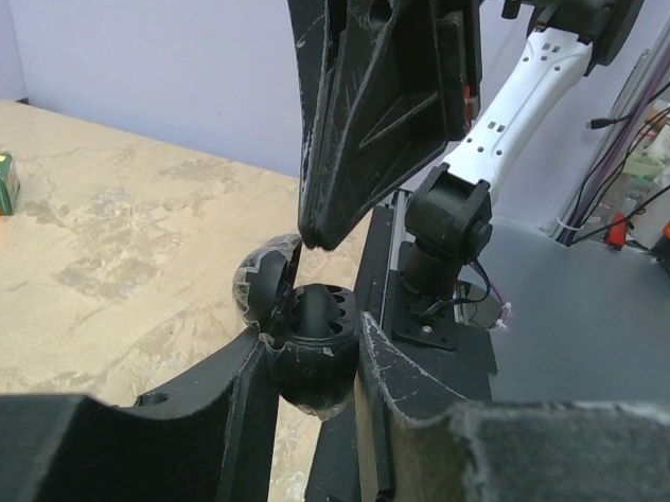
### Which of the two, the point at (360, 305) or the point at (121, 32), is further from the camera?
the point at (121, 32)

### nearer the camera? the point at (348, 309) or the point at (218, 220)
the point at (348, 309)

### So how far away from us is the point at (122, 185) in this picture? A rough figure will do.
58cm

### Guess how far the point at (31, 235) is from the lens. A rough figure will do.
46cm

### how far apart the point at (613, 264) and the point at (218, 220)
A rough figure will do.
64cm

### At what distance from the camera does the point at (613, 264) appear? A rough figure will do.
68cm

### What's the straight distance from the point at (360, 305) over to the point at (348, 309)? A rough figure will do.
36cm

